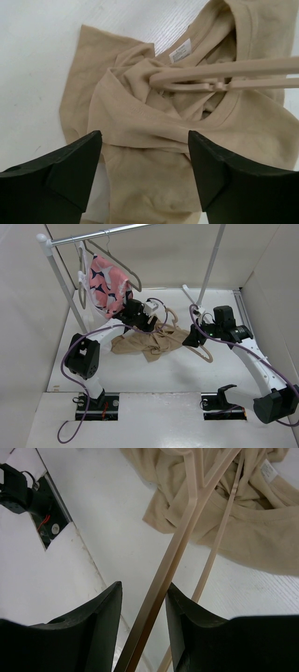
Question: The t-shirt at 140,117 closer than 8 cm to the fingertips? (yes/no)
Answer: yes

